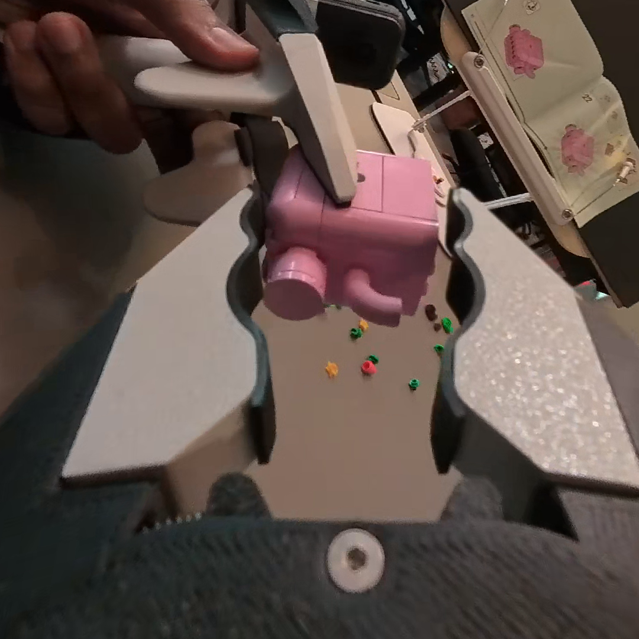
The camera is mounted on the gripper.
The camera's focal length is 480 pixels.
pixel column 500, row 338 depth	3.2 inches
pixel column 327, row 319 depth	12.8 inches
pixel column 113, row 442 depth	2.8 inches
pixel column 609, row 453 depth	2.6 inches
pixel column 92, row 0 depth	6.5 inches
